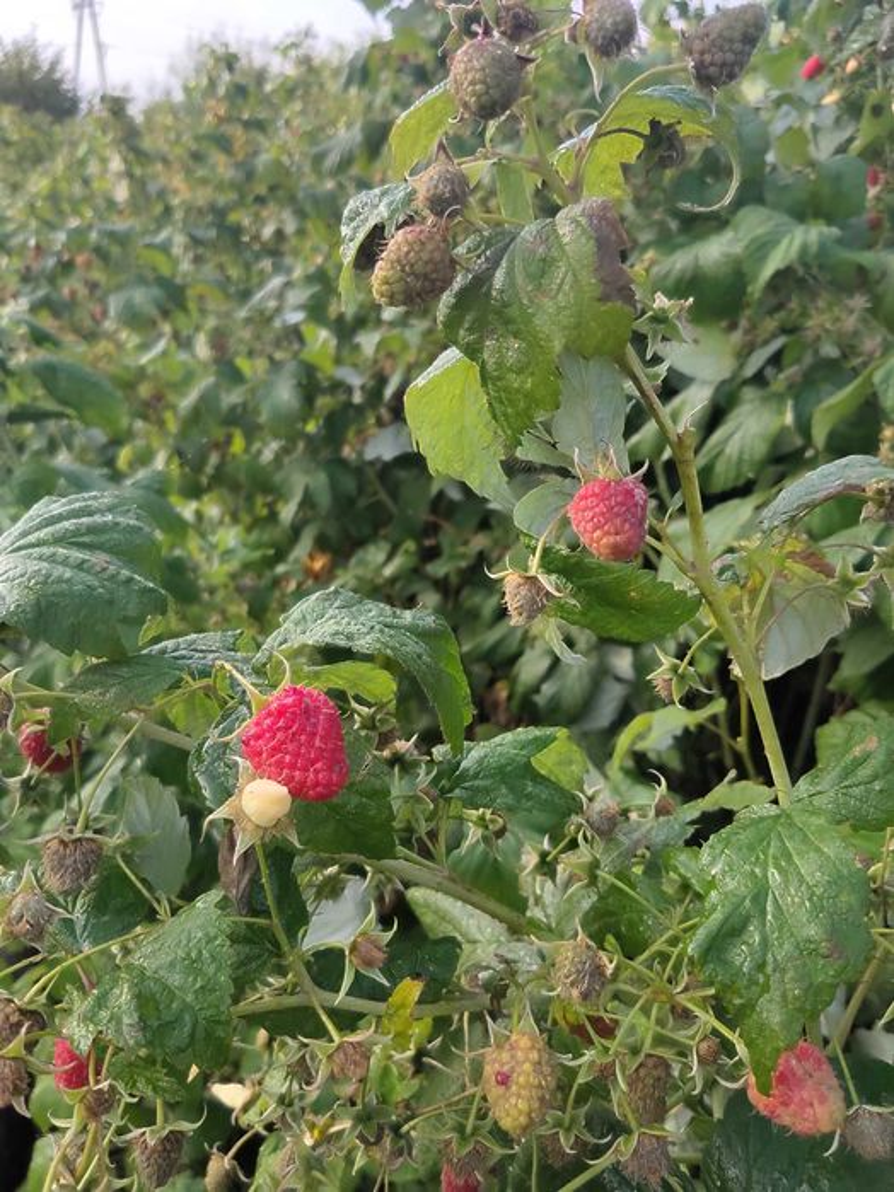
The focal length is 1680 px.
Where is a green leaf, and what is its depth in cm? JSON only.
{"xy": [782, 923], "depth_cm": 32.6}
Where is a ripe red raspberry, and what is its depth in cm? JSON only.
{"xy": [299, 744], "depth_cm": 32.4}
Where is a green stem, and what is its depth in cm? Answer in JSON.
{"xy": [710, 580], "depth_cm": 36.3}
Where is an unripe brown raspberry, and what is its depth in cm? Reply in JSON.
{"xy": [519, 1082], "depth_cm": 34.1}
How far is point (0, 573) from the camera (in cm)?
37.7
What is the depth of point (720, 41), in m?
0.335
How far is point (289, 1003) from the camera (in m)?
0.363
